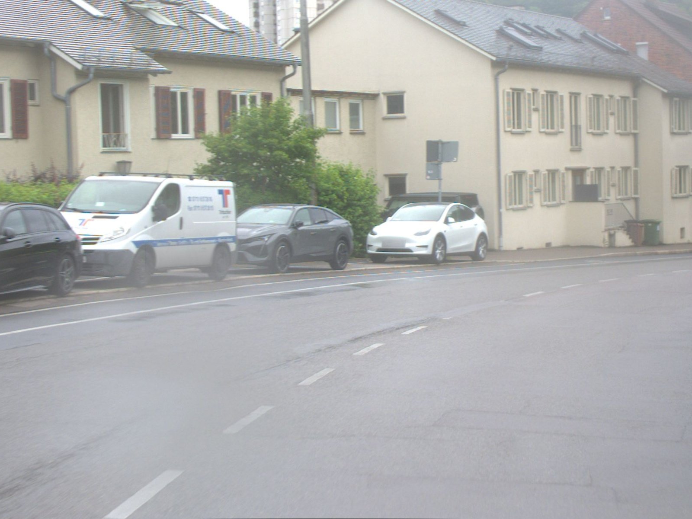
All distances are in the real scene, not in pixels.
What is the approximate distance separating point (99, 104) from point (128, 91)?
2416 millimetres

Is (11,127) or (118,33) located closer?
(11,127)

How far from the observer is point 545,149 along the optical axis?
52.8 meters

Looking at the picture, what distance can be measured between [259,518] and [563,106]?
158 ft

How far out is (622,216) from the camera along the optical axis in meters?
59.3

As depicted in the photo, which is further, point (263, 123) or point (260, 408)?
point (263, 123)

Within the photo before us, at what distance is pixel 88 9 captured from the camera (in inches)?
1614

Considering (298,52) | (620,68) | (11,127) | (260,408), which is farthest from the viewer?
(620,68)

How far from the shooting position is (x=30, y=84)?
36.6 m

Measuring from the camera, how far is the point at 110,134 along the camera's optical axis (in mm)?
37641

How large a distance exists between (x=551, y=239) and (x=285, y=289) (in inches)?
1080

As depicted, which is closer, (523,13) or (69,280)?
(69,280)

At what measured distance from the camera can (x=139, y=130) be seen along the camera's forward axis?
1521 inches

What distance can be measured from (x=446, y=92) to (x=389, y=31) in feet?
10.1

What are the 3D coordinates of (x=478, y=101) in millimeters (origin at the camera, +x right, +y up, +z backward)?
(4494, 5318, -50422)

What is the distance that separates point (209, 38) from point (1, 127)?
9935mm

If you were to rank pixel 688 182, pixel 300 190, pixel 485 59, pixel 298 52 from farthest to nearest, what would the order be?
pixel 688 182 > pixel 298 52 > pixel 485 59 > pixel 300 190

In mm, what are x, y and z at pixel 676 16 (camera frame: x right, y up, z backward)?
(16616, 12148, -74734)

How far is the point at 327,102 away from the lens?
161 ft

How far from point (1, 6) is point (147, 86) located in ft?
13.9

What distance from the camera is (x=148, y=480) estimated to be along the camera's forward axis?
8.52m

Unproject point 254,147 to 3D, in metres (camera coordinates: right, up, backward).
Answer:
(-2.26, 2.74, -36.47)

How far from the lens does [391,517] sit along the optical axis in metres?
7.67
